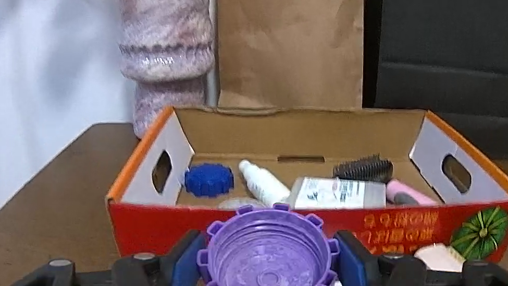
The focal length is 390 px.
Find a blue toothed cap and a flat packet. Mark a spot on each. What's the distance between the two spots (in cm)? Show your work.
Blue toothed cap: at (208, 180), depth ≈ 39.9 cm
Flat packet: at (338, 194), depth ≈ 32.4 cm
Gap in the image plane ≈ 12.2 cm
Depth gap = 39.9 − 32.4 = 7.5 cm
Distance = √(gap in the image plane² + depth gap²) = √(12.2² + 7.5²) = 14.3 cm
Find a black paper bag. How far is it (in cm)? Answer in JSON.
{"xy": [454, 25], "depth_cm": 45.3}
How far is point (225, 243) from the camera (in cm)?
14.2
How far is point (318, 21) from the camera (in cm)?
50.1
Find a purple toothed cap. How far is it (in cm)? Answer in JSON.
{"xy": [269, 269], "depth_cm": 13.8}
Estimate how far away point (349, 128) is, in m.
0.48
